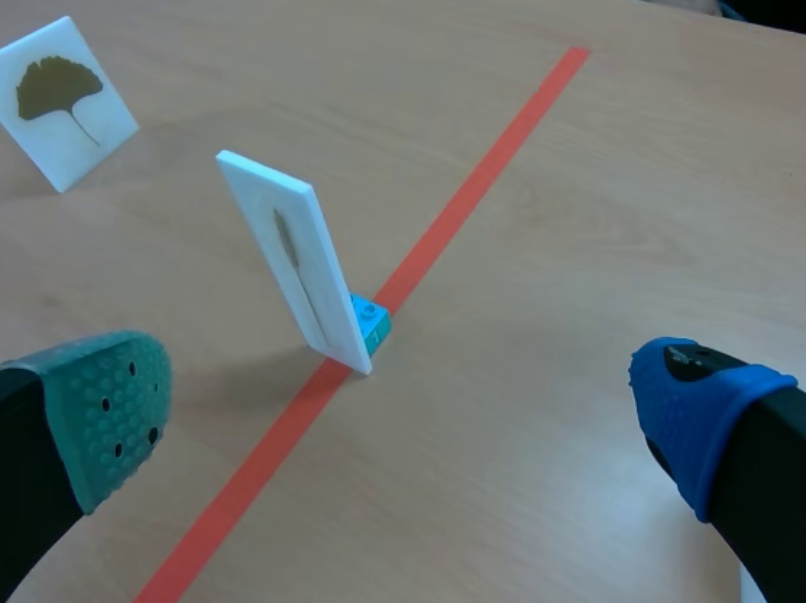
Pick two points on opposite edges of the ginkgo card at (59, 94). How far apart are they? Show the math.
Actual span: about 8.5 cm
Opposite edges: (12, 134), (98, 63)
Span in pixels = sqrt((98 - 12)^2 + (134 - 63)^2) = 112 px
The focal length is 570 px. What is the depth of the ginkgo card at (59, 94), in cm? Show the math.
Depth = focal length * actual span / span in pixels = 570 * 8.5 / 112 = 43.3 cm
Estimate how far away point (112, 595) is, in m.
0.29
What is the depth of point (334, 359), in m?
0.36
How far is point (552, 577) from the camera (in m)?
0.29
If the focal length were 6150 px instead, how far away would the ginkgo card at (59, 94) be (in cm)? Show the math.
Depth = focal length * actual span / span in pixels = 6150 * 8.5 / 112 = 466.7 cm
